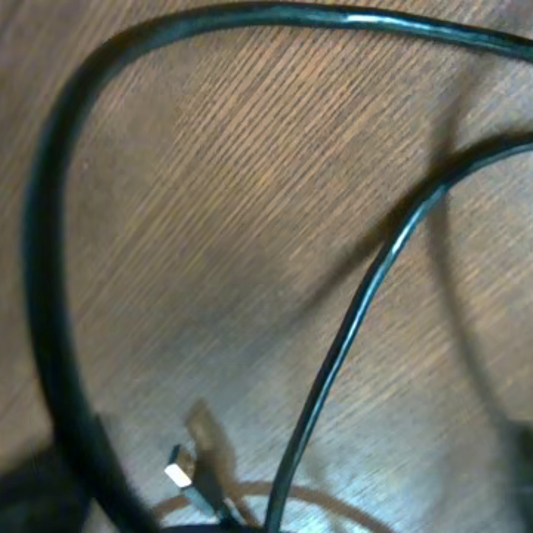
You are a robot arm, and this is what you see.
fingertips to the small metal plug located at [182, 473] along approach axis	8 centimeters
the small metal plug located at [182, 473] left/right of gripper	Left
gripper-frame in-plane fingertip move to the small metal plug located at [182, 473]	Left: 5 centimeters; down: 9 centimeters
